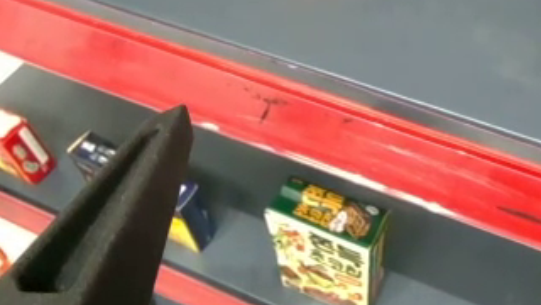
Question: Out of point (x=60, y=244) and point (x=325, y=60), which one is the farther away?
a) point (x=325, y=60)
b) point (x=60, y=244)
Answer: a

Question: how far is it point (x=325, y=60) to point (x=75, y=241)
a) 81.5 centimetres
b) 42.4 centimetres
c) 22.1 centimetres
Answer: c

Question: Could you check which is nearer to the camera, point (x=75, y=241) or point (x=107, y=129)?
a) point (x=75, y=241)
b) point (x=107, y=129)
Answer: a

Question: point (x=41, y=17) further from lens than point (x=345, y=216)
a) Yes
b) No
Answer: b

Question: what depth is point (x=193, y=73) at
a) 50.8 centimetres
b) 31.4 centimetres
Answer: b

